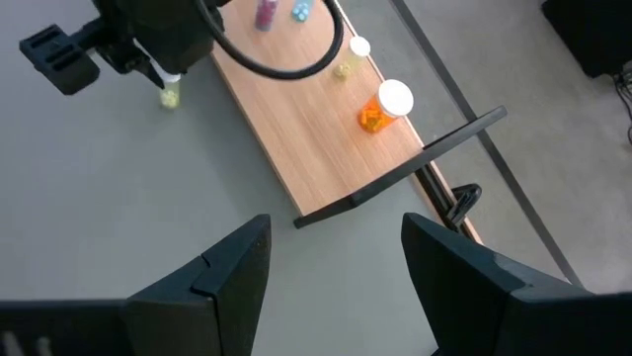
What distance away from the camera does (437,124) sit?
1539mm

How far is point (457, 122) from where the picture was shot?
1577mm

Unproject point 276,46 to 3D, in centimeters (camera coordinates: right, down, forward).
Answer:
(-4.7, -16.7, 41.4)

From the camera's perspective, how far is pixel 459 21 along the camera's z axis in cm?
175.9

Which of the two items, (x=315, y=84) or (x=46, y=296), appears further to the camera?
(x=315, y=84)

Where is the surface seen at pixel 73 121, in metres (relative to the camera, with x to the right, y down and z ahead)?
(-0.272, -0.063, 0.362)

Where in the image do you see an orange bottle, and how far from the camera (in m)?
(380, 107), 0.370 m

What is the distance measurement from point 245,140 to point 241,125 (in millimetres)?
22

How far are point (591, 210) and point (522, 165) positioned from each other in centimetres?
48.2

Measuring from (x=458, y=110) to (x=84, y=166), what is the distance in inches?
63.80

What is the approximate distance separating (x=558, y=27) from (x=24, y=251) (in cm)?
261.7

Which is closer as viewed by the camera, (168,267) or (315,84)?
(168,267)

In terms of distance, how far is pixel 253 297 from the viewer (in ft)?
0.275

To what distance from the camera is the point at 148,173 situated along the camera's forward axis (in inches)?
14.66

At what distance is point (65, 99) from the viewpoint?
36.6 centimetres

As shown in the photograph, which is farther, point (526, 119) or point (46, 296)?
point (526, 119)

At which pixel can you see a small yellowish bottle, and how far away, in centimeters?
(344, 67), 41.3 centimeters

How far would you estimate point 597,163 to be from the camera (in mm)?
1811

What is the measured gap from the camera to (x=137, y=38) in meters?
0.245
